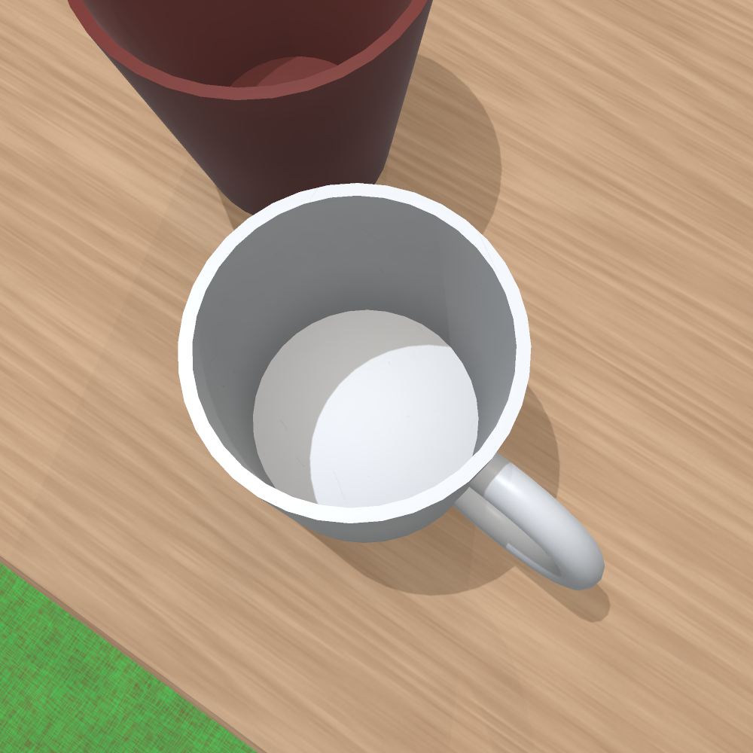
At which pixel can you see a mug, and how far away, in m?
(372, 374), 0.249 m

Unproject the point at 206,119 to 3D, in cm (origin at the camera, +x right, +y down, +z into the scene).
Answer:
(-3.9, -5.9, 18.8)

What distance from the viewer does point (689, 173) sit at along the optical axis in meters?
0.268

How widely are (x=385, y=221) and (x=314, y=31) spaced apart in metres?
0.108

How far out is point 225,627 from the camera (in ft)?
0.774

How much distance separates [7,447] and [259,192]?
10.9 cm

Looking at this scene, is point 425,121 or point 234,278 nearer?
point 234,278

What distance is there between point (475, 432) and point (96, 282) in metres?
0.128

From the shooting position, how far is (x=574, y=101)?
27.5 cm

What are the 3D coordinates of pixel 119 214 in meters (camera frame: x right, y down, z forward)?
(-0.084, -0.053, 0.268)

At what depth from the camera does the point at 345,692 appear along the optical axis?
231 mm

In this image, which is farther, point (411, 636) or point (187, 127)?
point (411, 636)

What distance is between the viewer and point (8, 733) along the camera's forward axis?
3.473 feet

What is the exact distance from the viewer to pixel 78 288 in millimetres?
262

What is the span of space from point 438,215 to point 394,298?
0.211ft

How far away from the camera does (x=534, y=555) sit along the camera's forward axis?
208 mm

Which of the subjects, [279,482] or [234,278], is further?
[279,482]

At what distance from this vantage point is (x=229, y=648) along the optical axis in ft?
0.769
